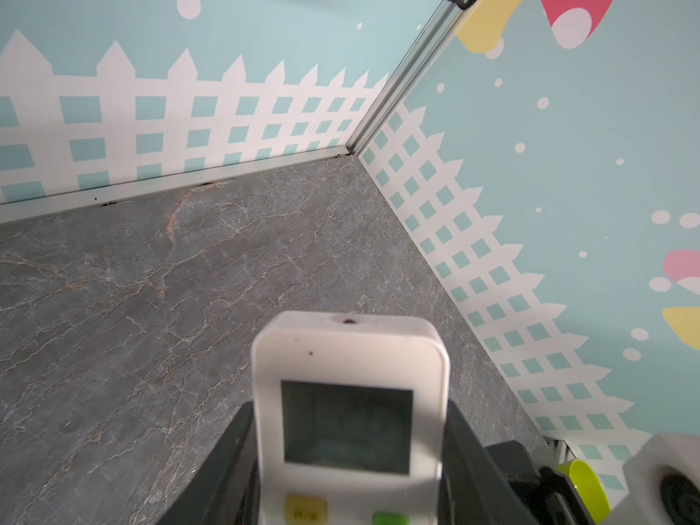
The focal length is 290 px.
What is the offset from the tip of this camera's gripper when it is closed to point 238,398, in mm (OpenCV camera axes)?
(-122, 92, 231)

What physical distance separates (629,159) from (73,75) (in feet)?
2.114

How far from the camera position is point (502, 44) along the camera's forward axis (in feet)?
1.474

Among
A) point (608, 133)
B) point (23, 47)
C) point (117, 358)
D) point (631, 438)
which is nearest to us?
point (23, 47)

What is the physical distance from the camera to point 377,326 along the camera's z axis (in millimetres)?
79

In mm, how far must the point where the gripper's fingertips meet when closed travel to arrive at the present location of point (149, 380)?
284

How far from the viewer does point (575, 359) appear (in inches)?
21.25

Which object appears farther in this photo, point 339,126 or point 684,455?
point 339,126

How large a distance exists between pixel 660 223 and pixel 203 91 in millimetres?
619

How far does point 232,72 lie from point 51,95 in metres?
0.168

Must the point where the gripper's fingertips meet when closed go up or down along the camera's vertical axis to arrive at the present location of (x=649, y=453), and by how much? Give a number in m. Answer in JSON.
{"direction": "down", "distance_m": 0.023}

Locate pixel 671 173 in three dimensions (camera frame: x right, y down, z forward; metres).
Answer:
(0.419, -0.109, 0.382)

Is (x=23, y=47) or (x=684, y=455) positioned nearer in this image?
(x=684, y=455)

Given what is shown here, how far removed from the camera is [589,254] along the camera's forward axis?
47.0 cm

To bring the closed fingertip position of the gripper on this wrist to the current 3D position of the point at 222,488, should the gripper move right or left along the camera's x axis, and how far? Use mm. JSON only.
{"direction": "left", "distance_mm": 26}

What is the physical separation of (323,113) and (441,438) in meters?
0.528

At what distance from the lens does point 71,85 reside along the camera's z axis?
0.832ft

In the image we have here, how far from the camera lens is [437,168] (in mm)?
584

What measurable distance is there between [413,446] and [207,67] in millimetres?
383

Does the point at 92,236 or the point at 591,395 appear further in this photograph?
the point at 591,395

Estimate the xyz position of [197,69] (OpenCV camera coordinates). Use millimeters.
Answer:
(-166, -196, 310)

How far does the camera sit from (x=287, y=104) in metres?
0.443

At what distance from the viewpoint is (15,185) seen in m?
0.296

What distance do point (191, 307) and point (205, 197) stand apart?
0.148 m

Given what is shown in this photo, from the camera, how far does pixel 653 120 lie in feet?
1.235

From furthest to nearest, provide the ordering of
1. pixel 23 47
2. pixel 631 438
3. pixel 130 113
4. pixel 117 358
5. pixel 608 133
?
pixel 631 438 → pixel 608 133 → pixel 130 113 → pixel 117 358 → pixel 23 47

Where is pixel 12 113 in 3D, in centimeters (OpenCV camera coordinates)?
(-28.8, -11.9, 24.4)
